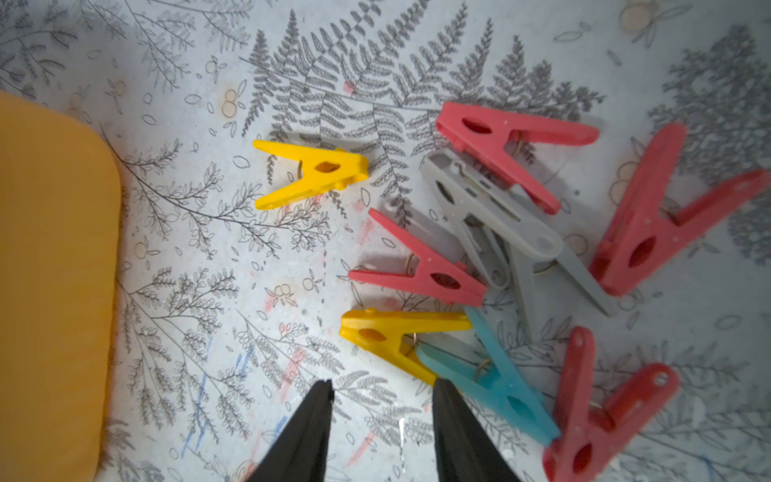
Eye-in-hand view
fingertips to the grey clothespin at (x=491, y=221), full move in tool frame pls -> Right: 1.4 inches / up: 2.1 inches / forward: 0.9 inches.
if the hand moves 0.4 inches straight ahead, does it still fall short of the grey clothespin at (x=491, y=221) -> Yes.
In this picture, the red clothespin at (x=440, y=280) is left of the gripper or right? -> Right.
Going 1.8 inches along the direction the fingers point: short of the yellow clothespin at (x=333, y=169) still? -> Yes.
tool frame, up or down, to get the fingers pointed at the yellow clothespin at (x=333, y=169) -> Up.
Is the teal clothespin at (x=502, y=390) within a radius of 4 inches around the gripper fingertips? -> Yes.
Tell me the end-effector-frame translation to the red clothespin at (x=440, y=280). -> Right: 0.9 inches / up: 1.0 inches / forward: 1.1 inches.
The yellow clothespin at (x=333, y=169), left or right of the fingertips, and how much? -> Left: 0.9 inches.
